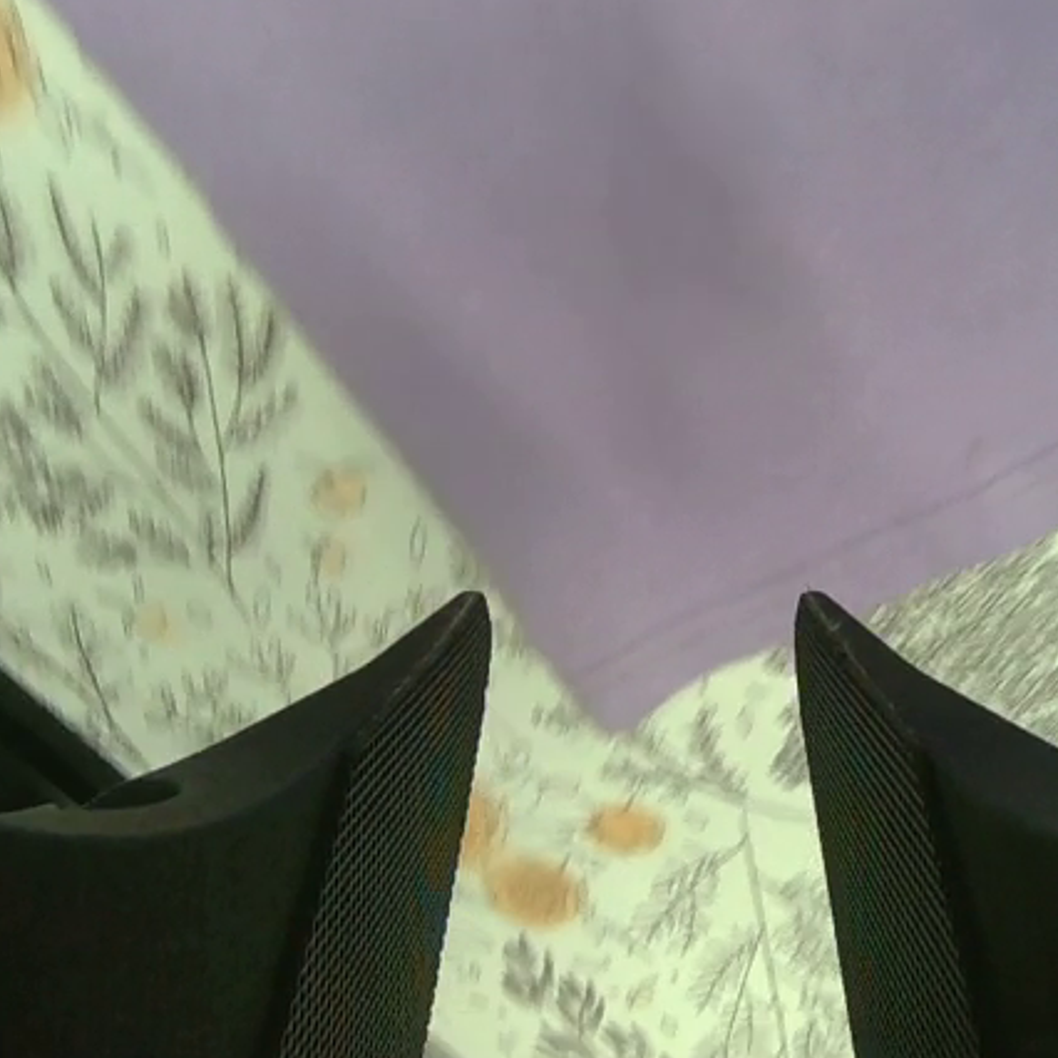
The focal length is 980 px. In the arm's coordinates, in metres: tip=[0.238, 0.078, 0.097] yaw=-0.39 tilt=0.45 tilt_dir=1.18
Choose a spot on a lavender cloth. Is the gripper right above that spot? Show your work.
Lavender cloth: pixel (766, 239)
Going straight down, the gripper lands at: (645, 418)
Error right in the image ~ 0.026 m
Error up in the image ~ 0.041 m
Image right, in the arm's axes = (cos(yaw), sin(yaw)) = (cos(-0.39), sin(-0.39)) = (0.925, -0.380)
Image up, in the arm's axes = (-sin(yaw), cos(yaw)) = (0.380, 0.925)
Move = error right * image right + error up * image up = 0.026 * (0.925, -0.380) + 0.041 * (0.380, 0.925) = (0.040, 0.028) m
New position = tip + move = (0.238, 0.078) + (0.040, 0.028) = (0.278, 0.106) m
Distance to move = sqrt(0.040**2 + 0.028**2) = 0.049 m
Lined up (within 0.02 m)? 0.049 >= 0.02, so no
